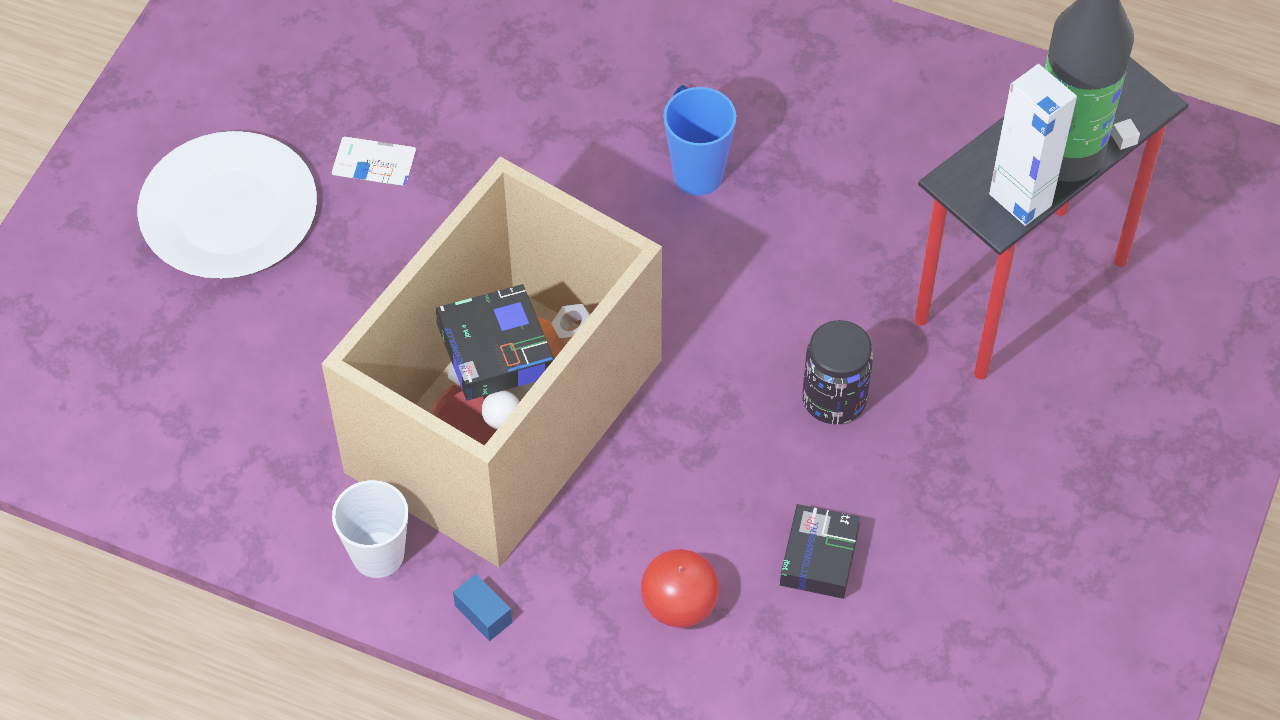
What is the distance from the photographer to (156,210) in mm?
2882

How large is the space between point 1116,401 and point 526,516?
2.112 feet

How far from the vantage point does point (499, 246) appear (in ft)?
9.01

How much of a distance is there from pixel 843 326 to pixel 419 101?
23.85 inches

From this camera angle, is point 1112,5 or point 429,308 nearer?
point 1112,5

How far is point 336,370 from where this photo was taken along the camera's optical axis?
8.306ft

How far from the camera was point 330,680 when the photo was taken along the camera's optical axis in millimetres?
3263

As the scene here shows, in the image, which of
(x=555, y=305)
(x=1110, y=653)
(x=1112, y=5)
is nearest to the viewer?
(x=1112, y=5)

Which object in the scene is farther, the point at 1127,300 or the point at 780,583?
the point at 1127,300

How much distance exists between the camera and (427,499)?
2640mm

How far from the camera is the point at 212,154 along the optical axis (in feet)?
9.59

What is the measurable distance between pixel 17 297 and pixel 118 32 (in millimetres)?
1052

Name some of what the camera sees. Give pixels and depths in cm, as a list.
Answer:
- cup (699, 138): 290.8 cm
- box (820, 551): 264.0 cm

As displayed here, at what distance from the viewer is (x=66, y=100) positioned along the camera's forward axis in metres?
3.74

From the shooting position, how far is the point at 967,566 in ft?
8.74

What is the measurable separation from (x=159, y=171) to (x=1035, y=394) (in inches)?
39.37

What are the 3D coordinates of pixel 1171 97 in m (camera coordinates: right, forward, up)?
(0.539, 2.634, 0.266)

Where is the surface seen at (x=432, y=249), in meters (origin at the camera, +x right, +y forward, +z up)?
(-0.208, 2.605, 0.111)
